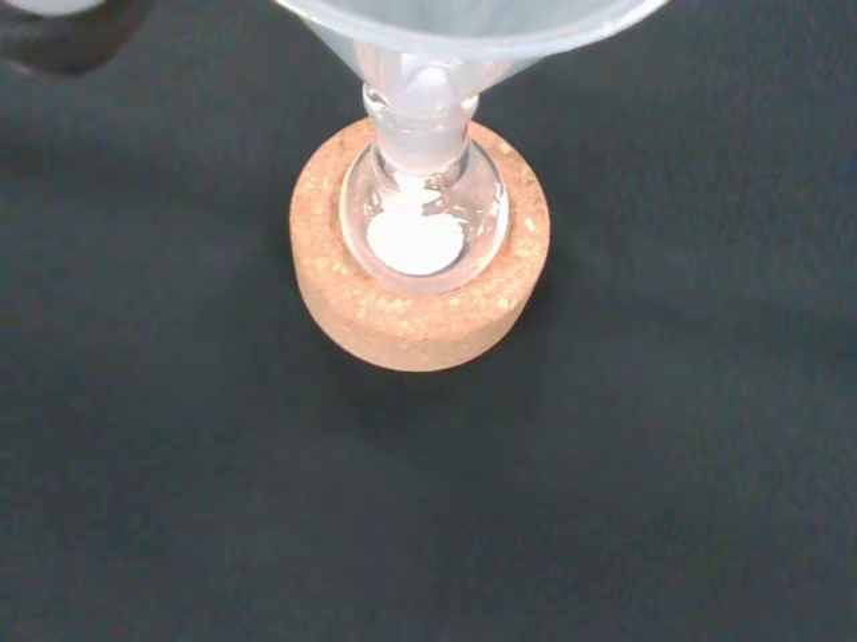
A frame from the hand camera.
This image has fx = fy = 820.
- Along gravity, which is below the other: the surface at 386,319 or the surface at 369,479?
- the surface at 369,479
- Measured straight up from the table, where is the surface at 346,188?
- approximately 34 mm
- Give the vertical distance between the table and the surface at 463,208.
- approximately 38 mm
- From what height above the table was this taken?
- approximately 245 mm
